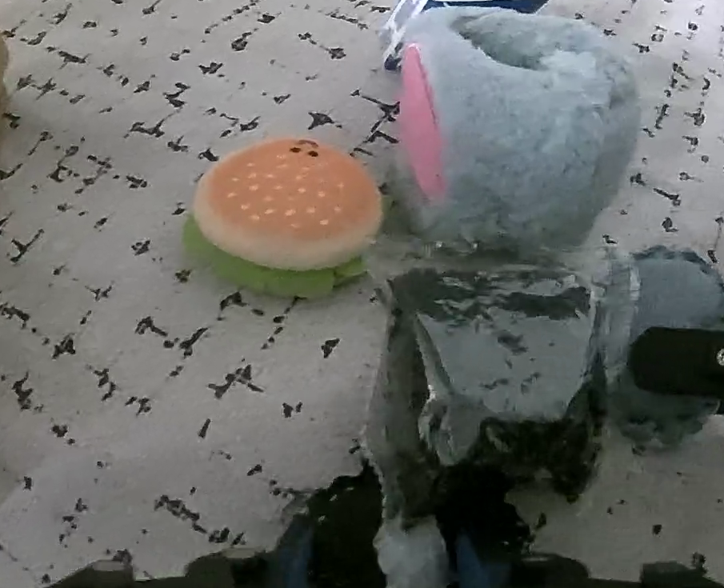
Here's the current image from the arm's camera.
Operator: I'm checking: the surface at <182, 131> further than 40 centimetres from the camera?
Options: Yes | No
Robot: No
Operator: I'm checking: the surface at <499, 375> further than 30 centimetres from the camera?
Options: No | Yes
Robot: No
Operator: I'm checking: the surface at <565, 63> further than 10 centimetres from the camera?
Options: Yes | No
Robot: Yes
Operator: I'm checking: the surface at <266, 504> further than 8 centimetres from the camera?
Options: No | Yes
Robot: Yes
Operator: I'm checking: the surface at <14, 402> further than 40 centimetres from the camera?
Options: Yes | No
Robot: No
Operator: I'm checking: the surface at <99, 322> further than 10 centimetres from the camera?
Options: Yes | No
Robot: Yes
